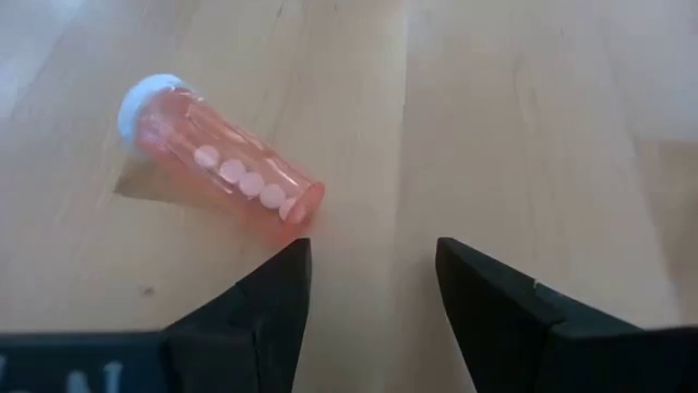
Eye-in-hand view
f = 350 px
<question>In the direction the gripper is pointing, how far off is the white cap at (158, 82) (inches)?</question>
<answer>0.8 inches</answer>
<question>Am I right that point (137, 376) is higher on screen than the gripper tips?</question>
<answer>No</answer>
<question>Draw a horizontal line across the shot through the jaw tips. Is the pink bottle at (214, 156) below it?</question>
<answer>No</answer>
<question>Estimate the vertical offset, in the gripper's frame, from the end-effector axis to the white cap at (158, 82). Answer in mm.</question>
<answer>50 millimetres up</answer>
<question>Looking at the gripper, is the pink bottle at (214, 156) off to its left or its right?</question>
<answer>Left</answer>
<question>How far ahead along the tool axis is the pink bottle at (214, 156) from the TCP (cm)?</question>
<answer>1.9 centimetres</answer>
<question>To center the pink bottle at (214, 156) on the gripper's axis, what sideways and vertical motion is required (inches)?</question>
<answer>2.2 inches left, then 1.0 inches up</answer>
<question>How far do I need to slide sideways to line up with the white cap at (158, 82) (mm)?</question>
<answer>70 millimetres left</answer>
